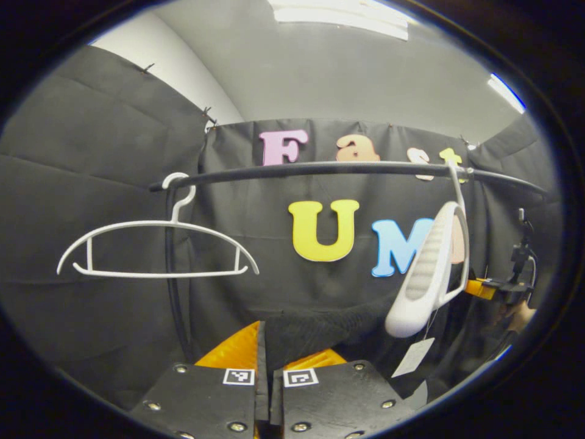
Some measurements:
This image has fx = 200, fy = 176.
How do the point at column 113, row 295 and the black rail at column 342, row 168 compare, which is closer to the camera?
black rail at column 342, row 168
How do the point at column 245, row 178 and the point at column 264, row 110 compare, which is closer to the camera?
point at column 245, row 178
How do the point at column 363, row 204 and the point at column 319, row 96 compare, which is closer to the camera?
point at column 363, row 204
